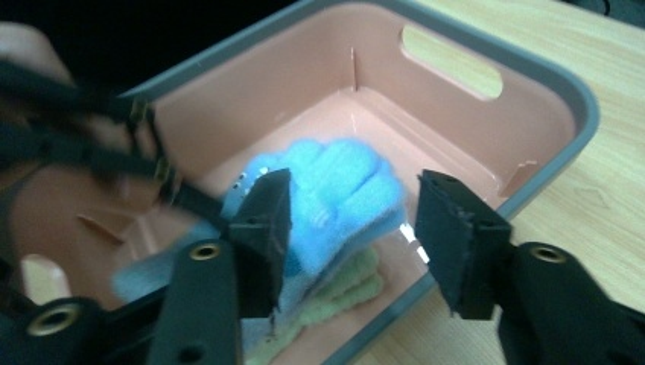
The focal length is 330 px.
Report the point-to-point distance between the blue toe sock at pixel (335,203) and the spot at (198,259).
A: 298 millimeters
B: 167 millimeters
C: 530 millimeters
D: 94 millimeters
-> D
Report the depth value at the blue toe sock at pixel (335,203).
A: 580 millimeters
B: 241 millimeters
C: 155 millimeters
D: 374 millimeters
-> C
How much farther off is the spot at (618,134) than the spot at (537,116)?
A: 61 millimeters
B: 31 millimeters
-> A
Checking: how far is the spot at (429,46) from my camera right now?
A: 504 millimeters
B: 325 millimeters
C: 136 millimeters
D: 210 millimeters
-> B
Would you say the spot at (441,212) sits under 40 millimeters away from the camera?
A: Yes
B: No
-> B
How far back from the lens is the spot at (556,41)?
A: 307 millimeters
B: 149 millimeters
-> A
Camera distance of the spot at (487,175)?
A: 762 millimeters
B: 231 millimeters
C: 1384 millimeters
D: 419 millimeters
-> B
